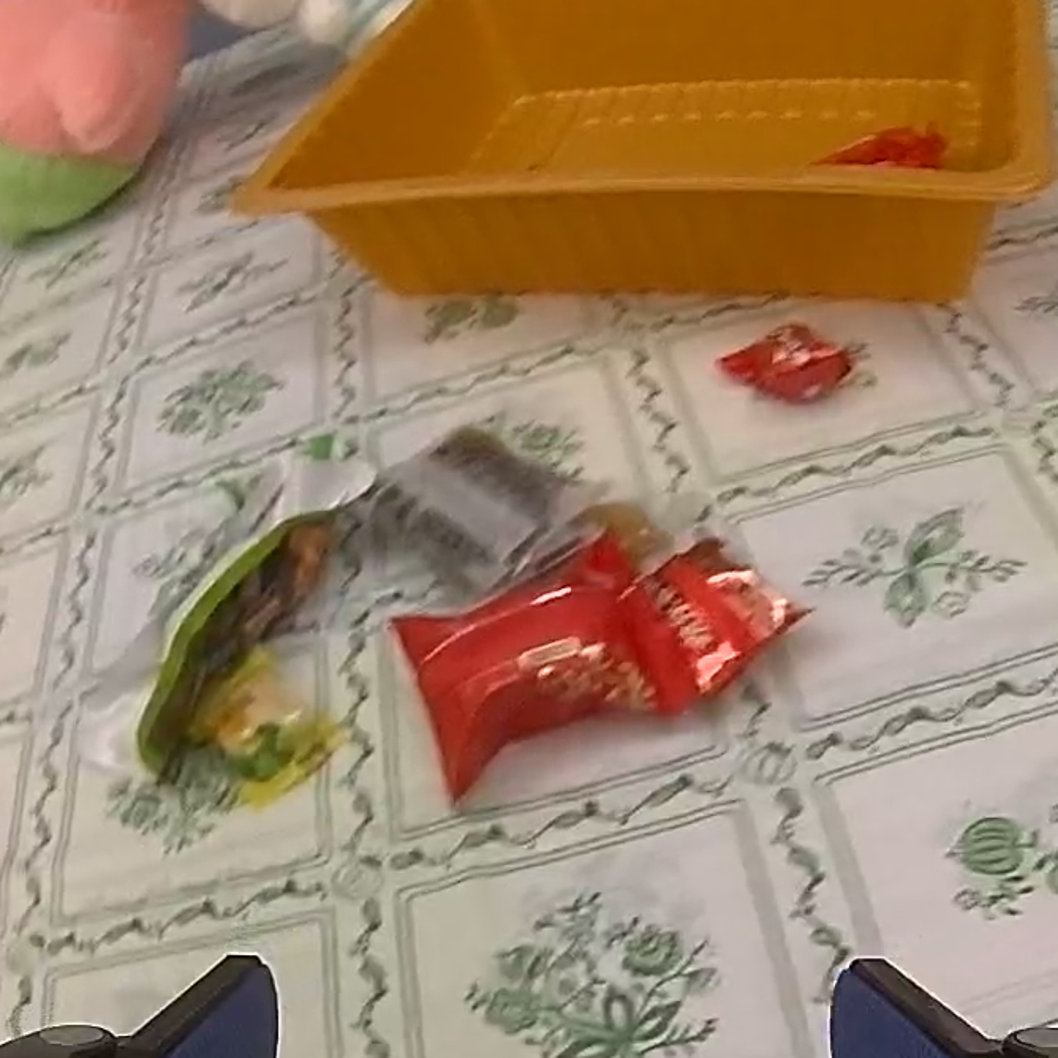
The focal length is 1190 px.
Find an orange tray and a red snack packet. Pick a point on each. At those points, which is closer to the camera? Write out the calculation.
Orange tray: at (568, 119), depth ≈ 48.6 cm
Red snack packet: at (551, 653), depth ≈ 27.4 cm
Depths: 27.4 < 48.6
Answer: red snack packet
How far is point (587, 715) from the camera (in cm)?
28.8
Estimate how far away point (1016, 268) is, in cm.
36.0
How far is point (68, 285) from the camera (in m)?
0.53
